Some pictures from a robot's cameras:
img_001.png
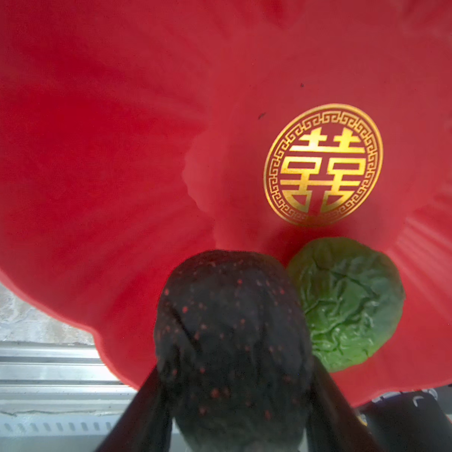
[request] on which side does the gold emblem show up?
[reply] Right.
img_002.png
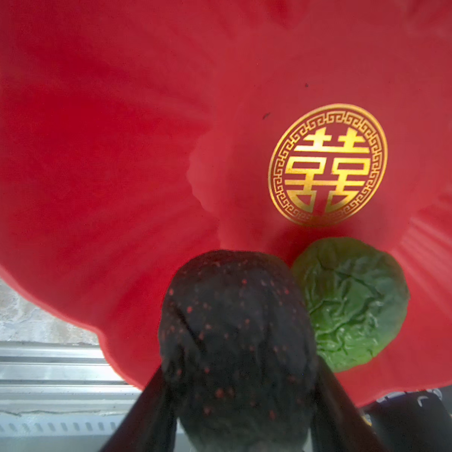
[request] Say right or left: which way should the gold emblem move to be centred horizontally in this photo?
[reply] Left.
